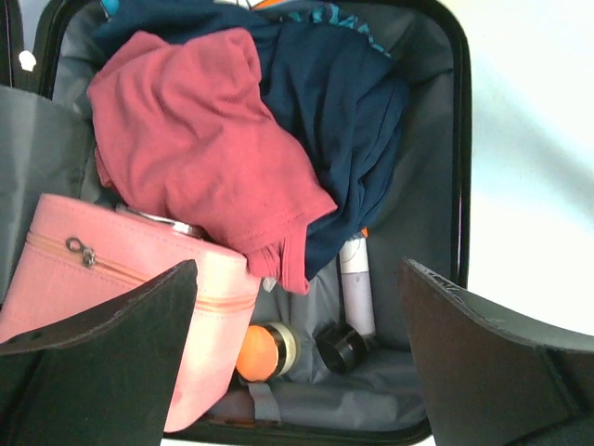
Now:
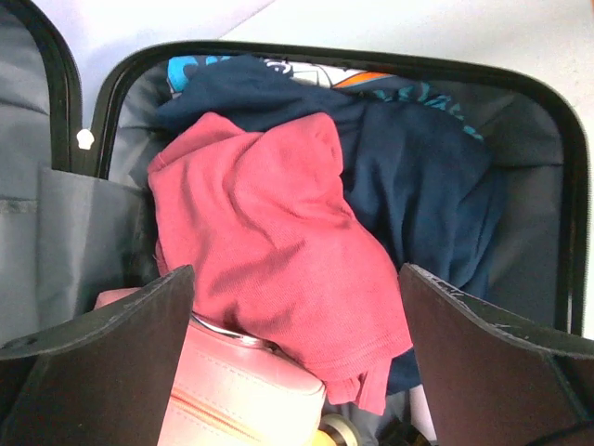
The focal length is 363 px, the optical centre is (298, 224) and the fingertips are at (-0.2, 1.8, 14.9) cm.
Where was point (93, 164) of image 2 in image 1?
[36, 86]
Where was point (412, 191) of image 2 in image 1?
[321, 93]
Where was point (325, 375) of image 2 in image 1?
[245, 247]
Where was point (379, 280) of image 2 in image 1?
[291, 163]
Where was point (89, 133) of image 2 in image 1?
[31, 55]
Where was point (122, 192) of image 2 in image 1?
[66, 113]
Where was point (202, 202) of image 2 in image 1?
[133, 104]
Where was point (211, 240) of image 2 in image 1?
[141, 135]
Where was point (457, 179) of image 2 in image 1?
[358, 79]
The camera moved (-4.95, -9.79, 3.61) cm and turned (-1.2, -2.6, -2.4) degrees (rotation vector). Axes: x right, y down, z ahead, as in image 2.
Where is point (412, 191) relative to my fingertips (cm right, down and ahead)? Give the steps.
In image 1: (321, 93)
Lens distortion: small
Without the rotation = (321, 93) rotated by (1.2, 2.6, 2.4) degrees = (344, 85)
Shift in y = 85 - 191 = -106 px
Pixels from centre = 85 - 224 = -139 px
Depth = (focal length * move down - pixels from centre * move ahead) / shift = (363 * (-9.79) - (-139) * 3.61) / (-106) = (-3553.77 - (-501.79)) / (-106) = -3051.98 / (-106) = 28.8 cm
Right of the camera = (x - centre x) * depth / focal length = (412 - 298) * 28.8 / 363 = 9.0 cm
Down from the camera = (y - centre y) * depth / focal length = (191 - 224) * 28.8 / 363 = -2.6 cm
Offset = (right, down, depth) - fingertips = (9.0, -2.6, 28.8) - (-0.2, 1.8, 14.9) = (9.2, -4.4, 13.9) cm
Between the fingers? no
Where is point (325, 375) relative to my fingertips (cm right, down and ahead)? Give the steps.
In image 1: (245, 247)
Lens distortion: small
Without the rotation = (245, 247) rotated by (1.2, 2.6, 2.4) degrees = (261, 237)
Shift in y = 237 - 375 = -138 px
Pixels from centre = 237 - 224 = 13 px
Depth = (focal length * move down - pixels from centre * move ahead) / shift = (363 * (-9.79) - 13 * 3.61) / (-138) = (-3553.77 - 46.93) / (-138) = -3600.7 / (-138) = 26.1 cm
Right of the camera = (x - centre x) * depth / focal length = (325 - 298) * 26.1 / 363 = 1.9 cm
Down from the camera = (y - centre y) * depth / focal length = (375 - 224) * 26.1 / 363 = 10.9 cm
Offset = (right, down, depth) - fingertips = (1.9, 10.9, 26.1) - (-0.2, 1.8, 14.9) = (2.1, 9.1, 11.2) cm
Between the fingers? no
